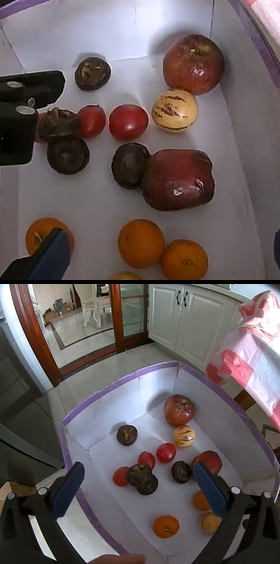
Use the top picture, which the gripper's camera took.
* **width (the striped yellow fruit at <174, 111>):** 0.042 m
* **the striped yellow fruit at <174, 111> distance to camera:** 0.262 m
